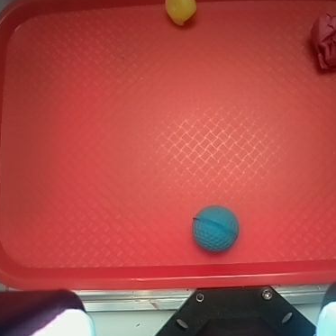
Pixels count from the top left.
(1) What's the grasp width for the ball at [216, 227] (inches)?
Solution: 1.6 inches
